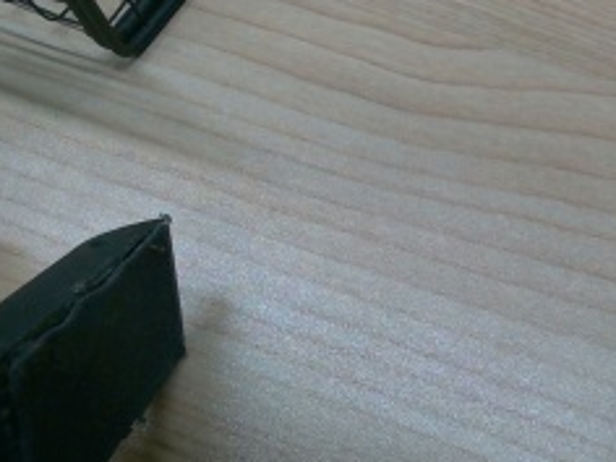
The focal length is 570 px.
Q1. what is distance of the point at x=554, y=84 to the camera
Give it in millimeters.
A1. Approximately 112 mm.

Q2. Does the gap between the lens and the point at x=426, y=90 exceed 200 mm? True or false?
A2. False.

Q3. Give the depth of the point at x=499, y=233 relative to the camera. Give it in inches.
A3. Approximately 4.0 in.

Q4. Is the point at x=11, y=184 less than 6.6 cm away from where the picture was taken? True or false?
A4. False.

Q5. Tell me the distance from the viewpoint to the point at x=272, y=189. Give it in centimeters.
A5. Approximately 11.2 cm.

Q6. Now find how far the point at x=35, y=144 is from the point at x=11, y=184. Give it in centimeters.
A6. Approximately 0.9 cm.

